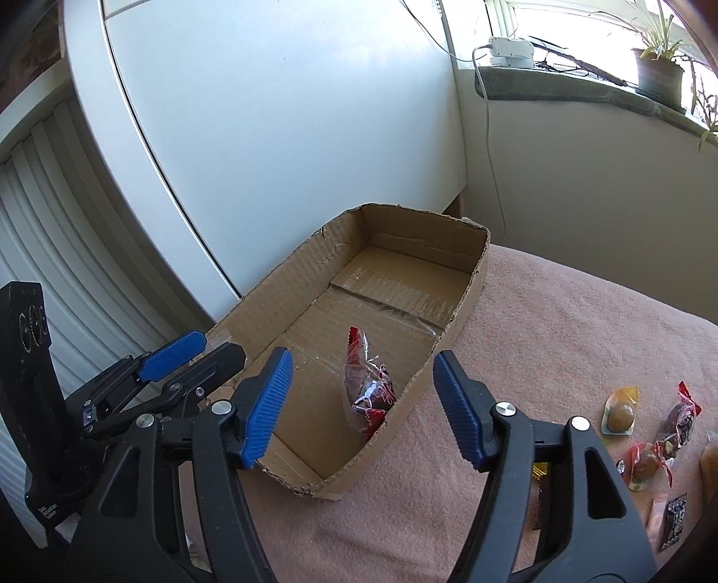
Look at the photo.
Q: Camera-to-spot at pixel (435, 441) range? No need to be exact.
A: About 17cm.
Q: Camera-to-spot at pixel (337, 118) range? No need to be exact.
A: About 31cm.
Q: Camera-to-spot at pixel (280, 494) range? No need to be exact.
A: About 16cm.
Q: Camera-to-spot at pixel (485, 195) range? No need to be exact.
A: About 64cm.
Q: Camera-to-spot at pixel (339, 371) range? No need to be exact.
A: About 23cm.
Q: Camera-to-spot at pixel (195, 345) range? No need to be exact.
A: About 17cm.
